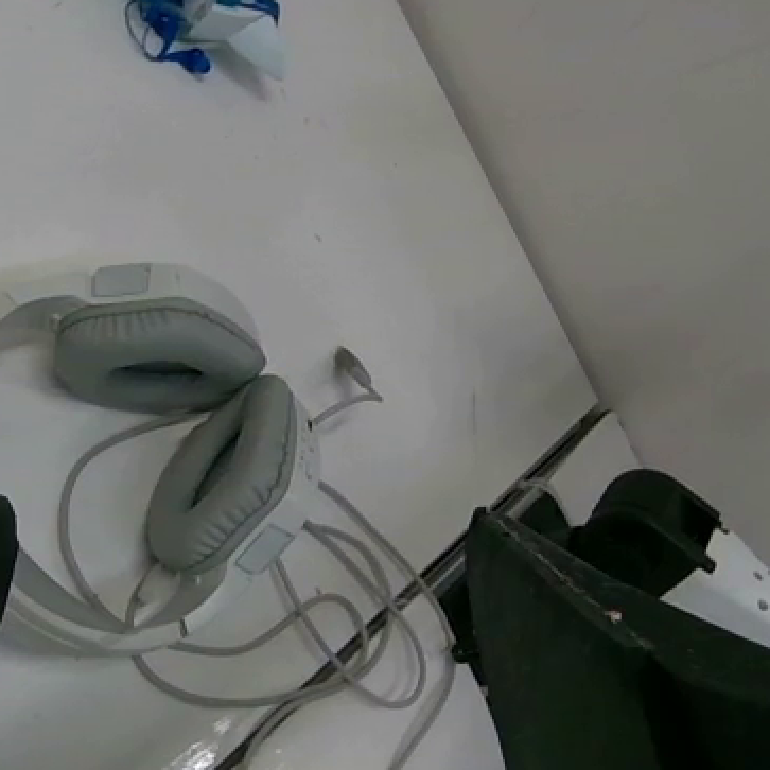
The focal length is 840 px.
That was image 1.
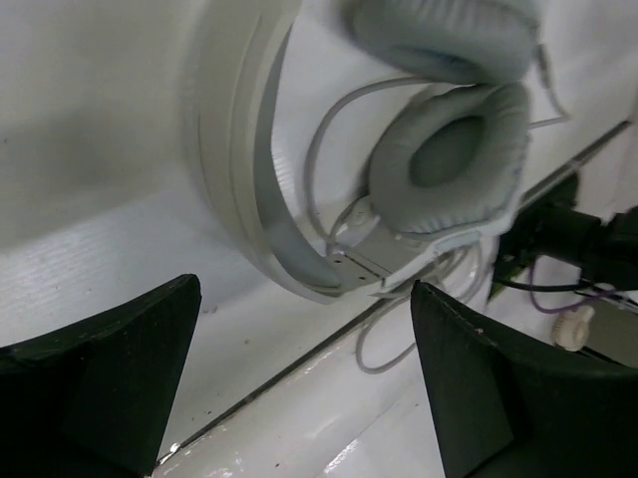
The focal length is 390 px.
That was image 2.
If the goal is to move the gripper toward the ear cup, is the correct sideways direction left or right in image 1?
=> left
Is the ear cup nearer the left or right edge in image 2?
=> right
